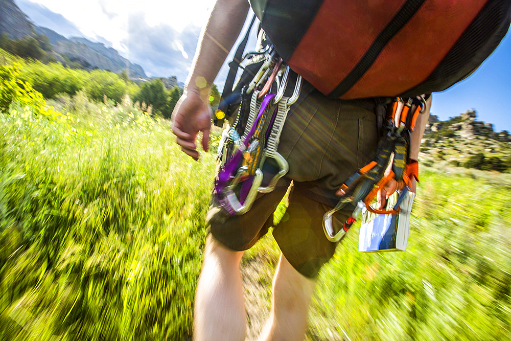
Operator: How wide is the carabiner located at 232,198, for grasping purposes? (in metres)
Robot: Roughly 0.052 metres
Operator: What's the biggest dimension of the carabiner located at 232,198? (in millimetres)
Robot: Roughly 93 millimetres
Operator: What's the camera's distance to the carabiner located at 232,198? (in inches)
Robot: Roughly 16.6 inches
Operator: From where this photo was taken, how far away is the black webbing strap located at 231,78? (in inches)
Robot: Roughly 17.5 inches
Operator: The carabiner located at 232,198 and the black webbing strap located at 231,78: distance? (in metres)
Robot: Roughly 0.221 metres
